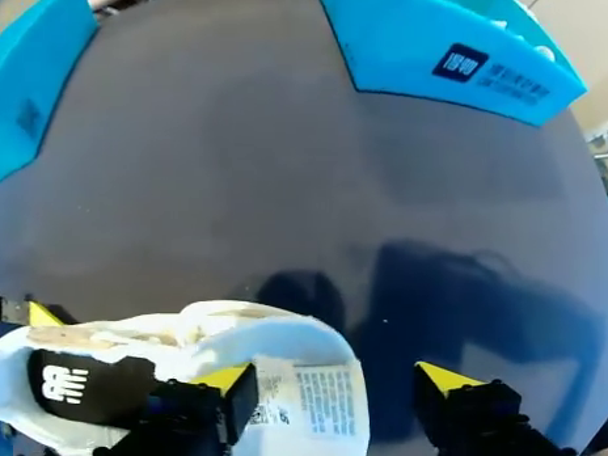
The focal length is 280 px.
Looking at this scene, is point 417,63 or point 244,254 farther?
point 417,63

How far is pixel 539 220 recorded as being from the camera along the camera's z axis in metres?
0.276

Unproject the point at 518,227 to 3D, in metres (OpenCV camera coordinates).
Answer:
(0.260, -0.010, 0.265)

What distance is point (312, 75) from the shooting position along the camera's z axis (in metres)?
0.282

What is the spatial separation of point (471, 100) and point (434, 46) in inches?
4.98

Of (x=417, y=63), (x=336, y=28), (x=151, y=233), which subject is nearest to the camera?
(x=151, y=233)

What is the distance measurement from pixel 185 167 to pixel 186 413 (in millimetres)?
212

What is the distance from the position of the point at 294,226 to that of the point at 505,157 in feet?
0.992

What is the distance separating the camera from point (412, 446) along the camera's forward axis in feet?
0.590

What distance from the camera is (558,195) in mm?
303

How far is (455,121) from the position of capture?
0.296m

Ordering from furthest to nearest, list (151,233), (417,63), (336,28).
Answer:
(336,28) → (417,63) → (151,233)

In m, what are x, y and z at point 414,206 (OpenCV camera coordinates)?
(0.105, -0.023, 0.249)

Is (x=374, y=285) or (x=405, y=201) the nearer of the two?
(x=374, y=285)

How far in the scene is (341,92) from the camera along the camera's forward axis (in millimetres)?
279

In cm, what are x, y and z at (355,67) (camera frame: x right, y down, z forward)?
(5.2, -18.5, 27.3)

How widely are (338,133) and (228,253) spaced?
0.154 meters

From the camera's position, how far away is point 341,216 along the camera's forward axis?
235 mm

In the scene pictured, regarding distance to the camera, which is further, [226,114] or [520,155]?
[520,155]

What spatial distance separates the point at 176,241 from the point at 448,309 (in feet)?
0.819

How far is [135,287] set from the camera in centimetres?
19.6

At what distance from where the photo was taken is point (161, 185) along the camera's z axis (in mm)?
224

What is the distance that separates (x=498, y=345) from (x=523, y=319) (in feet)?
0.176
